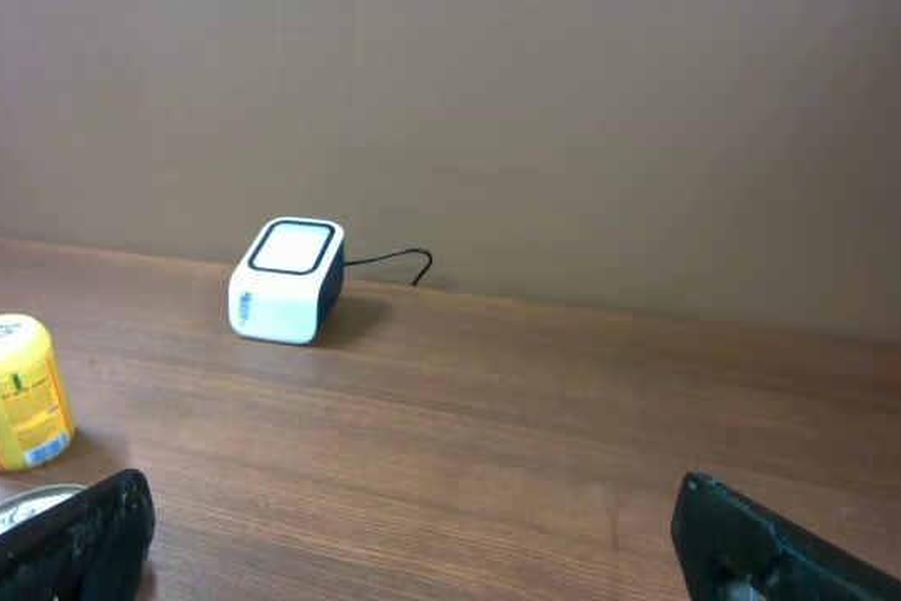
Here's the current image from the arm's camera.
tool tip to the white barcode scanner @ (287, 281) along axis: 39cm
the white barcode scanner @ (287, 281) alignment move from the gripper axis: left by 12cm and down by 12cm
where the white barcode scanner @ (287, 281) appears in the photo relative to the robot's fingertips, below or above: above
